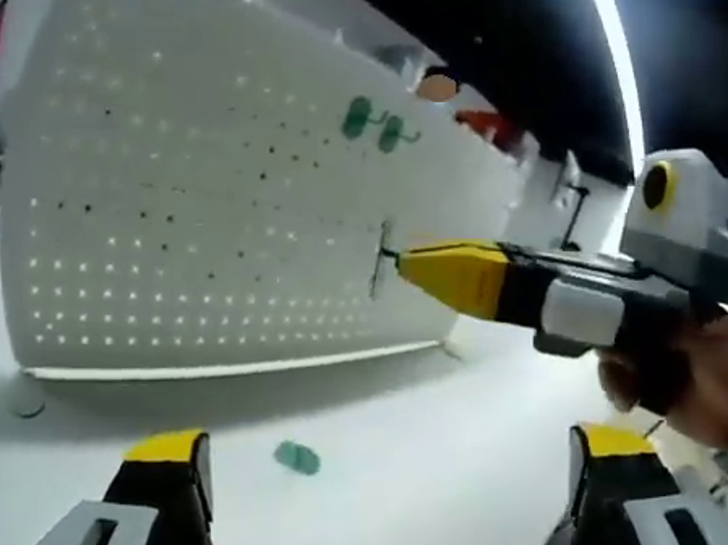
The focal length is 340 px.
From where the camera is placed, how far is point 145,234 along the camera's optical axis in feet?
0.833

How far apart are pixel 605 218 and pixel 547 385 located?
5.161m

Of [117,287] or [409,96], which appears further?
[409,96]

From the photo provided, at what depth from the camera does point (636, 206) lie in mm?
137

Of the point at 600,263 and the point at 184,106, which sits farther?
the point at 184,106

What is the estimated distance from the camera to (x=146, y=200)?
9.54 inches

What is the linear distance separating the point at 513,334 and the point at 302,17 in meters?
2.871

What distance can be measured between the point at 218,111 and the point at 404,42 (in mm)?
3603

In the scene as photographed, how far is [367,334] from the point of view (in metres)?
0.512

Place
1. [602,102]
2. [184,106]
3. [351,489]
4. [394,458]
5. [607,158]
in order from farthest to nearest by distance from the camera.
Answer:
[607,158] → [602,102] → [394,458] → [351,489] → [184,106]

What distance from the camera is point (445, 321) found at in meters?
0.652

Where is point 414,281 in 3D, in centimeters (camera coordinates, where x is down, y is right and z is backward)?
(0.4, 2.1, -14.5)

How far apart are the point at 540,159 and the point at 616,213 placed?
152.9 centimetres

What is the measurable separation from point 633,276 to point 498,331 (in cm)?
80.4

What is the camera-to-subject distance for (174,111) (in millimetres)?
223

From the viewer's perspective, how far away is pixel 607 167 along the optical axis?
4.247 meters

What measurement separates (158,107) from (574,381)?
93.6 centimetres

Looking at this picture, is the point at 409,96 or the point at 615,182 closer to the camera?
the point at 409,96

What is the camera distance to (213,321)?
13.28 inches

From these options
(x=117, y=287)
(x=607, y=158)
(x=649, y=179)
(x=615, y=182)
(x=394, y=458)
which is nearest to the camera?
(x=649, y=179)

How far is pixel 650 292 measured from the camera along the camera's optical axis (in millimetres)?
102

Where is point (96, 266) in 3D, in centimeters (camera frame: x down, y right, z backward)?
(-0.5, -23.4, -23.4)

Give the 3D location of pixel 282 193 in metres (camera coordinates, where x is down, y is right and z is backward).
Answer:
(-0.076, -0.079, -0.324)
